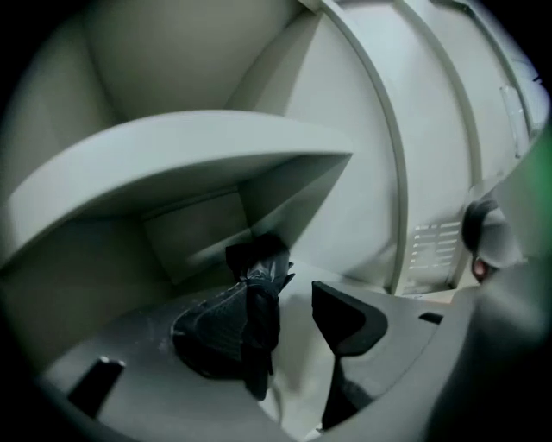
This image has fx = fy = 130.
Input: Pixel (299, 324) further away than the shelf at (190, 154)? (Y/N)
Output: Y
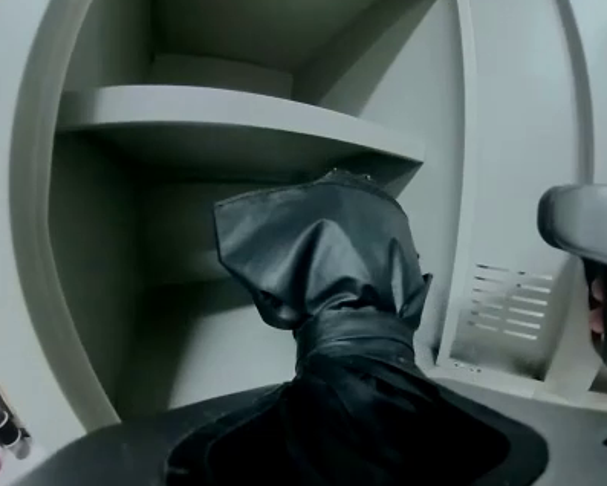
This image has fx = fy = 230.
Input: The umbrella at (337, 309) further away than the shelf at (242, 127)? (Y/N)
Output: N
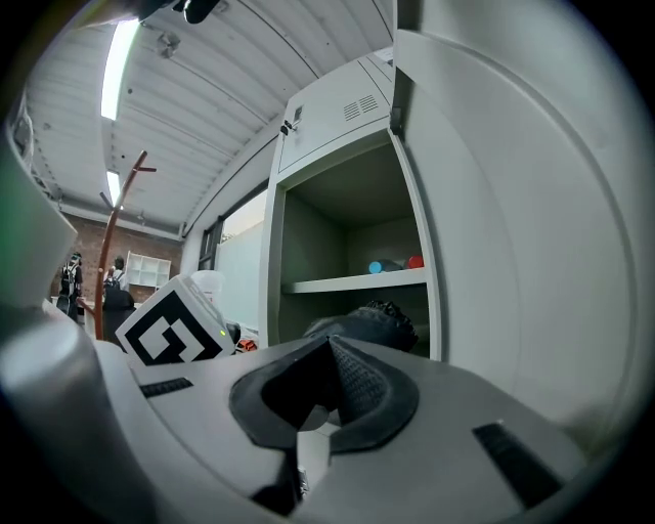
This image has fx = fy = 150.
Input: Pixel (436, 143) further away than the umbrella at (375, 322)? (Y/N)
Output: N
